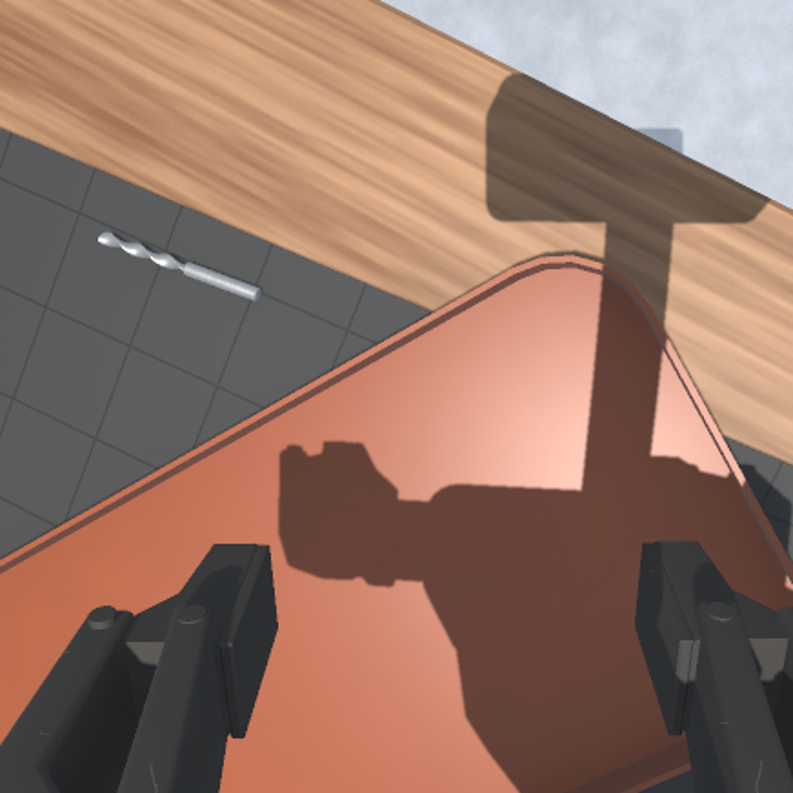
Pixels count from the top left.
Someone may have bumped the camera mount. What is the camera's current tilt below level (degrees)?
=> 75
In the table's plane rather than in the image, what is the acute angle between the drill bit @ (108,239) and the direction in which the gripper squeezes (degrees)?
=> 20
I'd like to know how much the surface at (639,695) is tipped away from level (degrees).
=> 0
